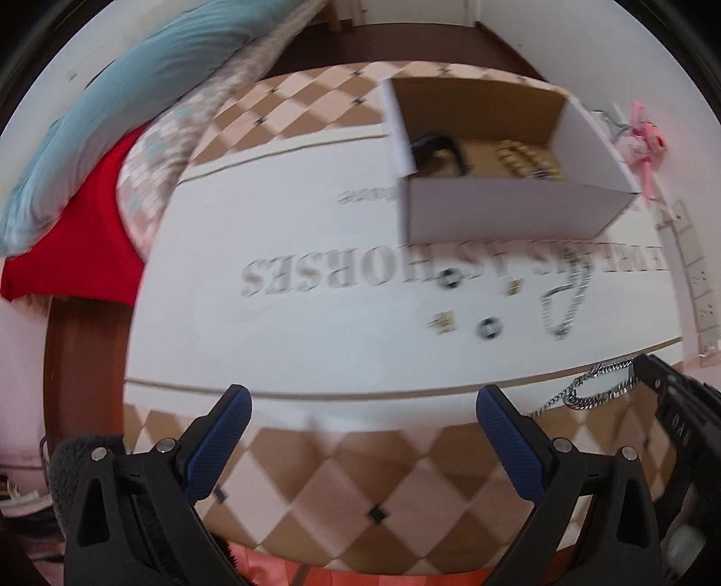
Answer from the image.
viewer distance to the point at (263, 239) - 21.3 centimetres.
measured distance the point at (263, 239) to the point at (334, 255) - 6.4 centimetres.
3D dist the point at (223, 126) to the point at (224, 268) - 23.2 centimetres.
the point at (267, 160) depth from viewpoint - 24.1 centimetres.
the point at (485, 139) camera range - 21.4 centimetres.
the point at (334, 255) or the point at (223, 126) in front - The point at (334, 255).
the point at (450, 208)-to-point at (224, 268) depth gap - 5.9 centimetres.
